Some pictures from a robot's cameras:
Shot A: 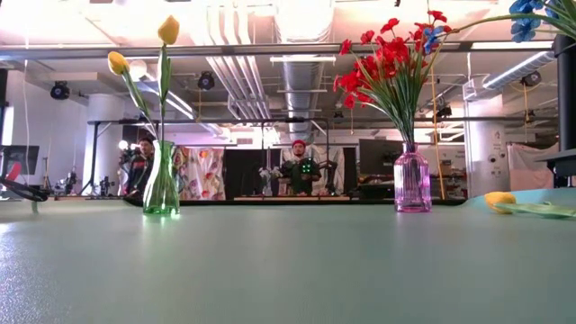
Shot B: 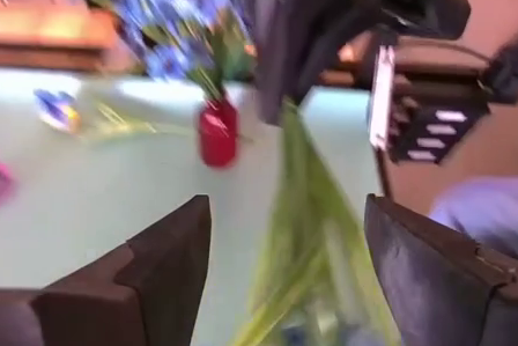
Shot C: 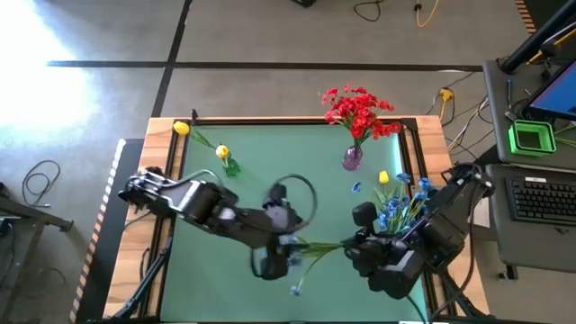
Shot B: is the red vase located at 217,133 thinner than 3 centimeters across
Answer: No.
